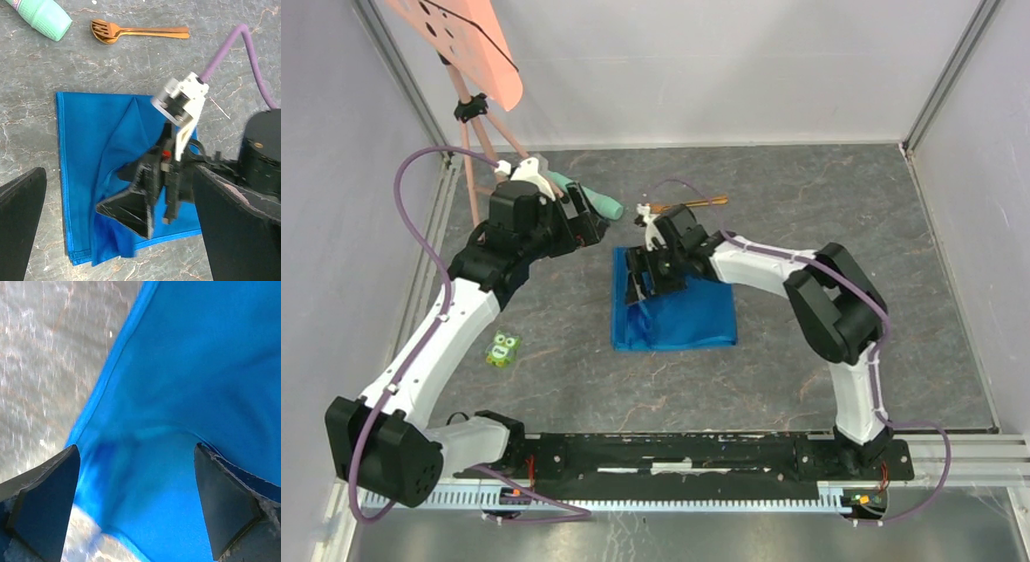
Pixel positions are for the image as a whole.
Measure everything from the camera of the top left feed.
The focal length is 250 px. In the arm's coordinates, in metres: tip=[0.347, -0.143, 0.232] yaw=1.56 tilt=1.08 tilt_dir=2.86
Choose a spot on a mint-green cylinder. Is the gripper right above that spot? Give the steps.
Mint-green cylinder: at (44, 15)
Going straight down, the gripper lands at: (46, 174)
Error right in the picture ≈ -0.019 m
Error up in the picture ≈ 0.200 m
Picture right, in the arm's axes = (cos(yaw), sin(yaw)) = (cos(1.56), sin(1.56)) = (0.011, 1.000)
Picture up, in the arm's axes = (-sin(yaw), cos(yaw)) = (-1.000, 0.011)
Move = error right * picture right + error up * picture up = -0.019 * (0.011, 1.000) + 0.200 * (-1.000, 0.011) = (-0.200, -0.017) m
New position = tip + move = (0.347, -0.143) + (-0.200, -0.017) = (0.147, -0.160) m
Distance to move = sqrt((-0.200)^2 + (-0.017)^2) = 0.201 m
Lined up (within 0.02 m)? 0.201 >= 0.02, so no
